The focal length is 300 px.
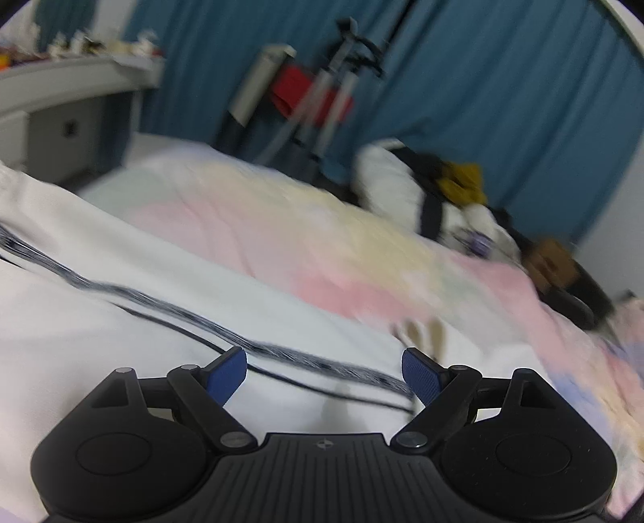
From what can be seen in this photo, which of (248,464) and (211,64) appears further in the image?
(211,64)

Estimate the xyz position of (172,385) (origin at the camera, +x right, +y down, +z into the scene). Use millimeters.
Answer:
(-48, 34, 83)

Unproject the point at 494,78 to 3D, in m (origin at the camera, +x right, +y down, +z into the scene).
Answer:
(0.937, -1.100, 1.198)

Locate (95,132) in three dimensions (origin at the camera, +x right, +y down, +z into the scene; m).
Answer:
(-1.401, -0.889, 1.279)

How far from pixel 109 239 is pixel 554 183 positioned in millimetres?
2139

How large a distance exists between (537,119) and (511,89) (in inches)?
9.87

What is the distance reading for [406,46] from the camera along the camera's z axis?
3.904ft

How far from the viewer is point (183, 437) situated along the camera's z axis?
56mm

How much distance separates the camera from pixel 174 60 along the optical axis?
1.186 metres

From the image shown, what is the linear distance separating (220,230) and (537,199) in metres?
1.946

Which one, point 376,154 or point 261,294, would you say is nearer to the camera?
point 261,294

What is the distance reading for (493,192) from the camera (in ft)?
5.190

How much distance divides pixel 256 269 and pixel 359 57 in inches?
45.98

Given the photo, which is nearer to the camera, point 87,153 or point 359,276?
point 359,276

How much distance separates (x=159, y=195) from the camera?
1.154 ft

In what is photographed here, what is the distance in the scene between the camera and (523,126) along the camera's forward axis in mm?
1312

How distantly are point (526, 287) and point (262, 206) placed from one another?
671 millimetres

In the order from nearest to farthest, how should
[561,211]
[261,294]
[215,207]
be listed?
[261,294] < [215,207] < [561,211]

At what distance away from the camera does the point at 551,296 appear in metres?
1.071

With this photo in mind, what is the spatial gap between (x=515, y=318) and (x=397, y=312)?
1.160 feet

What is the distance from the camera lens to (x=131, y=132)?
1.295m

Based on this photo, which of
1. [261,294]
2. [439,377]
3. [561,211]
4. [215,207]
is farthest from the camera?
[561,211]

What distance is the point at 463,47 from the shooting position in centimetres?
113.0
